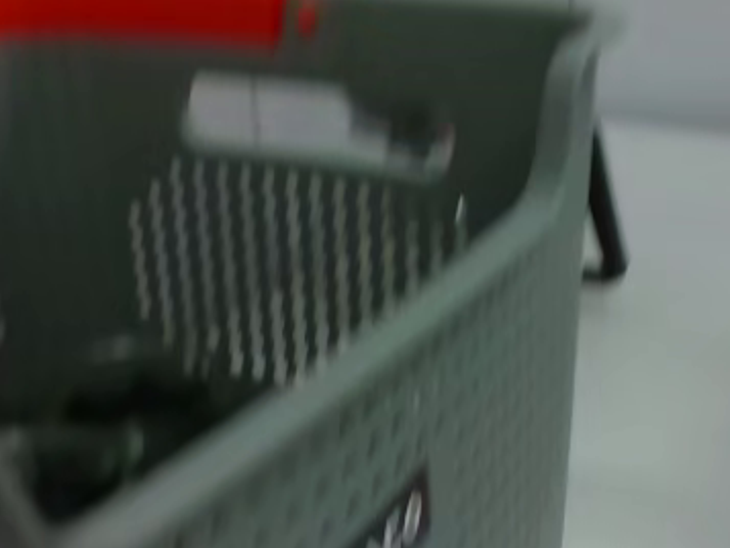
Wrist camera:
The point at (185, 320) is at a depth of 50.8 cm.
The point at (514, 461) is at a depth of 34.3 cm.
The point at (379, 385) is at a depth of 25.5 cm.
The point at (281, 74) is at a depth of 45.3 cm.
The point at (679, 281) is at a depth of 66.8 cm.
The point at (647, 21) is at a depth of 96.6 cm.
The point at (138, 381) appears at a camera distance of 50.3 cm.
